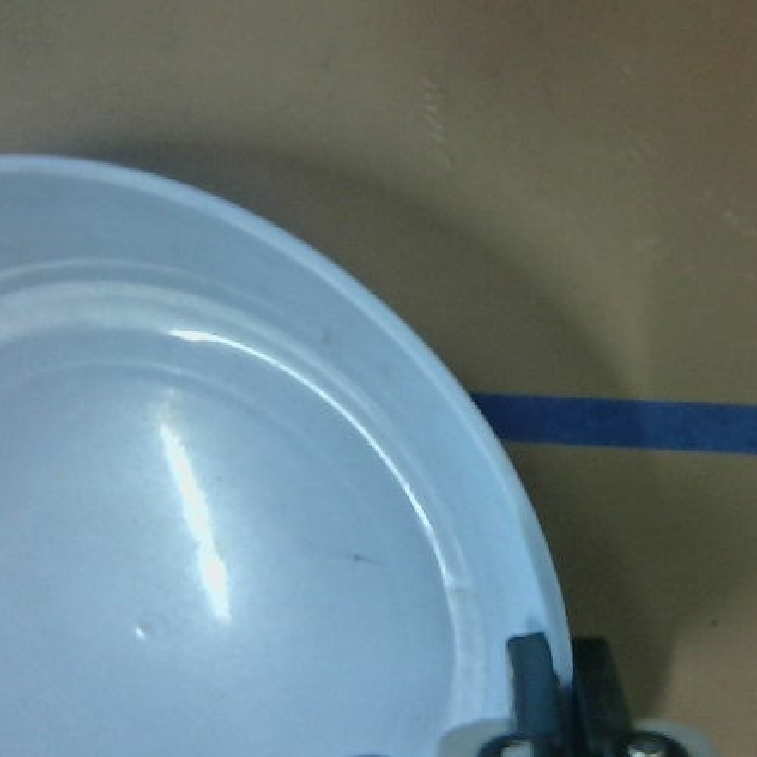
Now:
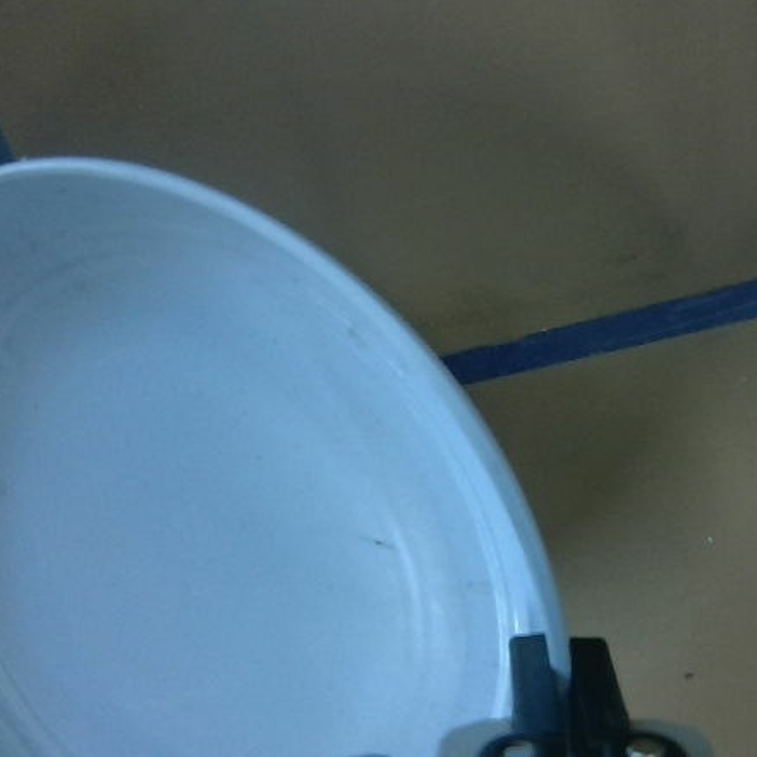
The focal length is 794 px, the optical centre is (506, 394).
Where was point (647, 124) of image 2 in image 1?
out of view
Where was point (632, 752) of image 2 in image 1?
on the gripper
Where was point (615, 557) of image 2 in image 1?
out of view
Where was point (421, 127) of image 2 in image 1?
out of view
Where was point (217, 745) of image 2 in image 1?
out of view
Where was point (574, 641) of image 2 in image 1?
on the gripper
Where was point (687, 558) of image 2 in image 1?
out of view
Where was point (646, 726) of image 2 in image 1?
on the gripper
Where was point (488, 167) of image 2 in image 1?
out of view
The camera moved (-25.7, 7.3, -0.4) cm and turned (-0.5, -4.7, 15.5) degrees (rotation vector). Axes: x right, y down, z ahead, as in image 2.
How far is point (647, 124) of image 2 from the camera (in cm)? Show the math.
Same point in image 1: out of view, so can't triangulate
Depth ~ 19.6 cm
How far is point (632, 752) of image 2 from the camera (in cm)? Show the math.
Same point in image 1: it moves with the camera, so can't triangulate
Depth ~ 11.3 cm
